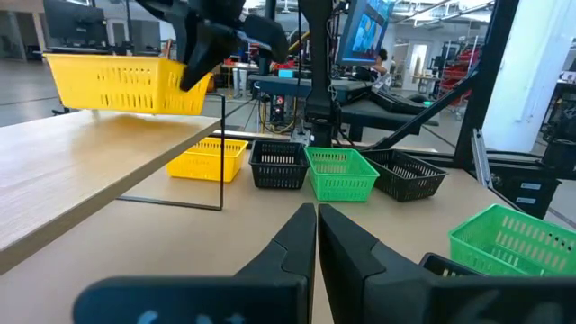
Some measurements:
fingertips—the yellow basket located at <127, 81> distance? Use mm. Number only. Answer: 315
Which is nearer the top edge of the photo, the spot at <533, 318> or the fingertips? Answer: the fingertips
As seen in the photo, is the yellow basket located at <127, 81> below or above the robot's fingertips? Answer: above
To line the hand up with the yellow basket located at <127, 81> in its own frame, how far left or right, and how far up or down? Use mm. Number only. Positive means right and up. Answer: (-197, 33)
